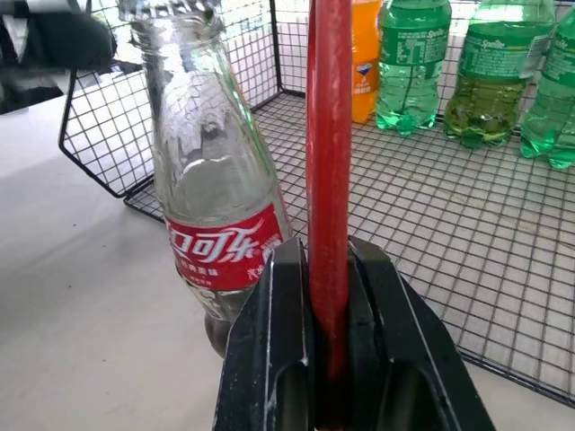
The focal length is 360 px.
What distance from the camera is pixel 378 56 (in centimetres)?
33.4

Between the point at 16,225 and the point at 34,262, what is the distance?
6.5cm

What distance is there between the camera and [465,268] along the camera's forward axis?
0.23m

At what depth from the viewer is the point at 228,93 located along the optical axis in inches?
4.91

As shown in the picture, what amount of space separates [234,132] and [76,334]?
18.6cm

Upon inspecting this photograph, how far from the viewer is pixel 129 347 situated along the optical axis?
8.51 inches

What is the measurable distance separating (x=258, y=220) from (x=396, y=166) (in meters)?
0.22

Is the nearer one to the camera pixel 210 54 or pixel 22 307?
pixel 210 54

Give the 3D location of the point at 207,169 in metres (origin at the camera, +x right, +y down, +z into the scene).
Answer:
(-0.027, -0.017, 0.128)

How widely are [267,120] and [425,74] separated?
174 mm

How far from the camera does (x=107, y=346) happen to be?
0.714ft

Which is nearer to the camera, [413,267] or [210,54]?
[210,54]

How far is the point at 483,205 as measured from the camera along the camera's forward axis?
0.28 m

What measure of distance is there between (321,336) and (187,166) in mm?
85

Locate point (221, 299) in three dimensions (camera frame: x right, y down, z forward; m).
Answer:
(-0.027, 0.036, 0.150)

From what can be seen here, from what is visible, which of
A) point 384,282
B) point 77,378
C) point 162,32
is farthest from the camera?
point 77,378

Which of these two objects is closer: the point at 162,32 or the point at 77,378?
the point at 162,32

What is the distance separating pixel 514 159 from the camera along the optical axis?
0.32 meters

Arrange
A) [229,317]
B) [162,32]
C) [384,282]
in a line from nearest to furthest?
[384,282], [162,32], [229,317]

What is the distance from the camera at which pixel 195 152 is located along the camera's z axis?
12.5 centimetres

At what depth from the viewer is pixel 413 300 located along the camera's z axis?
6.6 cm

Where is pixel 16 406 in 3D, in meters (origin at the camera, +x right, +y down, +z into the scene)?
(-0.149, 0.106, 0.194)
